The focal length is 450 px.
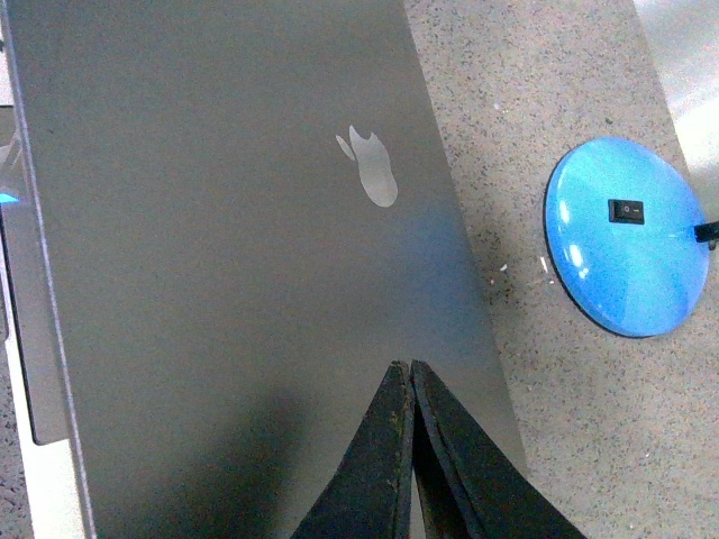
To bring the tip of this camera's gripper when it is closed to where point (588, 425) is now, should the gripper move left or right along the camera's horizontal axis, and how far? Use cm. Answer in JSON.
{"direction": "right", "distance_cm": 13.2}

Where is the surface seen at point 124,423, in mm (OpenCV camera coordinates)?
(-44, 28, 83)

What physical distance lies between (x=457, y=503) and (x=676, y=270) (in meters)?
0.305

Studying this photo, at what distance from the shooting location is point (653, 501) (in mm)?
279

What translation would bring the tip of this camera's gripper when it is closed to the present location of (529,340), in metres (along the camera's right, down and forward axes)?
(0.094, 0.017, 0.168)

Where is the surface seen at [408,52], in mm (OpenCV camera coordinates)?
(28, -129, 258)

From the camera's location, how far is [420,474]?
88 millimetres

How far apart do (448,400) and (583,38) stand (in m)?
0.373

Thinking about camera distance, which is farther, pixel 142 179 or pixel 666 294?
pixel 666 294

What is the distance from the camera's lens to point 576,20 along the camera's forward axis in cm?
34.9

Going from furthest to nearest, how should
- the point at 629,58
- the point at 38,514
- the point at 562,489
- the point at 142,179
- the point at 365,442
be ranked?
the point at 629,58 → the point at 562,489 → the point at 38,514 → the point at 142,179 → the point at 365,442

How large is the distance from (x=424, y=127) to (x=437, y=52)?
0.071 metres

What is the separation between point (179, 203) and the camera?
10.0 cm

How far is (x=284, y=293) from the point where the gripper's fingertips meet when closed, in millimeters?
37

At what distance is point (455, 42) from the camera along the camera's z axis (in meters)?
0.295

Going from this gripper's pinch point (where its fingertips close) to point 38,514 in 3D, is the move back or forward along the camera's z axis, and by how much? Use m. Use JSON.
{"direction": "forward", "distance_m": 0.053}

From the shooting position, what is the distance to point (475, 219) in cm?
27.2

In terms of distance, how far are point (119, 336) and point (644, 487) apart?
1.052ft

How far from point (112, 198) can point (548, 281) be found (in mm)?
258

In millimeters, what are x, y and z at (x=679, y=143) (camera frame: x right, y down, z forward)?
(266, -110, 369)

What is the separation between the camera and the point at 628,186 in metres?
0.294

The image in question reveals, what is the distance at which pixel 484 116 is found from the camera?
0.291 m

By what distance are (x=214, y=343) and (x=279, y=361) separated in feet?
0.060

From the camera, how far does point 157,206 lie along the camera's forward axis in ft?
0.317

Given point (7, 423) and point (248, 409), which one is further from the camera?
point (7, 423)

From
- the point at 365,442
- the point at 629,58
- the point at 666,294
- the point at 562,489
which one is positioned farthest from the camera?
the point at 629,58

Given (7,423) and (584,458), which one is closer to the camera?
(7,423)
